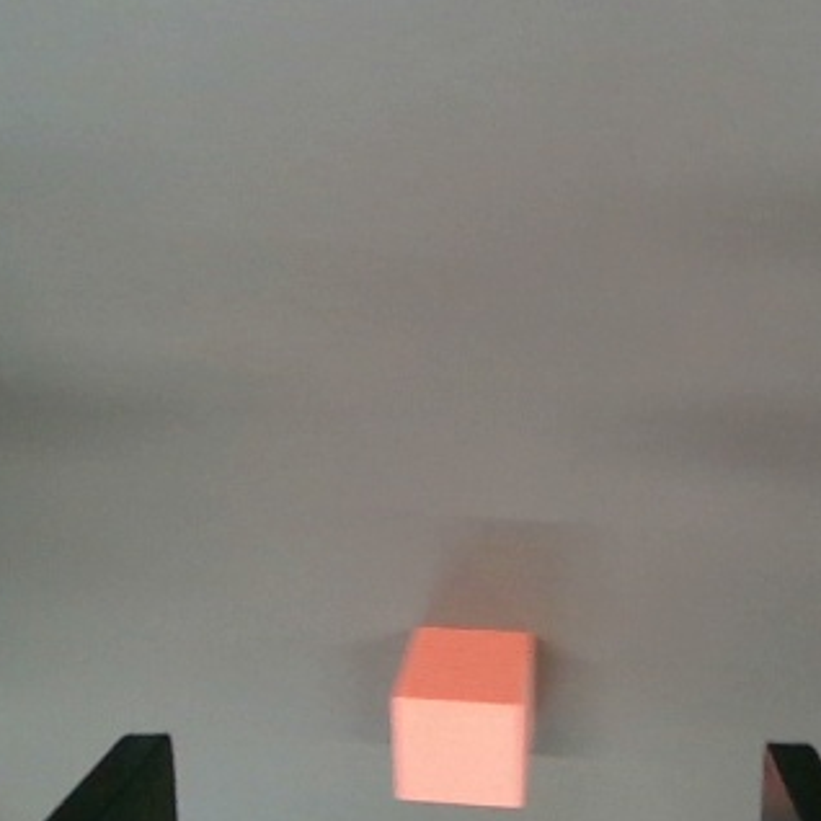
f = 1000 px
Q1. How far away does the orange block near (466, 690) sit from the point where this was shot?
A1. 0.479m

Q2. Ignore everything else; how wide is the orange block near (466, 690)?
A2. 0.068m

